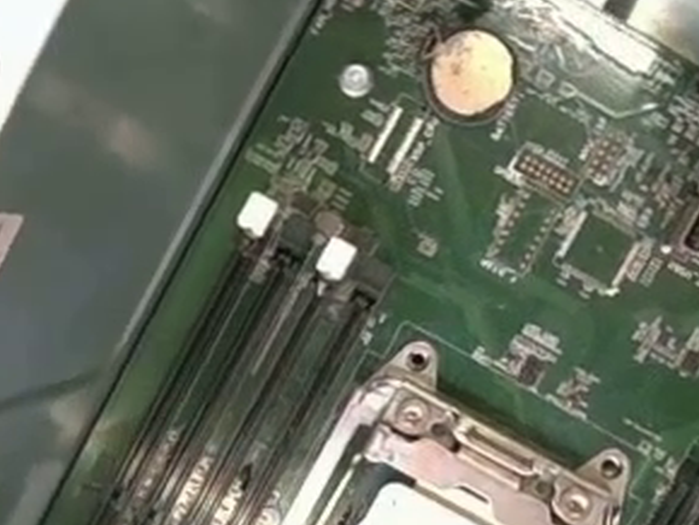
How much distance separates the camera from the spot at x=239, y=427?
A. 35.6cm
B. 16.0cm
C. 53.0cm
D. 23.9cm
D.
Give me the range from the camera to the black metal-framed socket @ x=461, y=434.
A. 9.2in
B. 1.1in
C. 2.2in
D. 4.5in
A.
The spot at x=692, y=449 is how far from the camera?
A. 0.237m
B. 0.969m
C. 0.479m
A.
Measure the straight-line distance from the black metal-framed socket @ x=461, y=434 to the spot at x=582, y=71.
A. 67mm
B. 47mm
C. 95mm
C.
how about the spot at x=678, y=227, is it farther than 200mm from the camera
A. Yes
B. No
A.
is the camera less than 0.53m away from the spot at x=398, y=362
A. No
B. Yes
B.
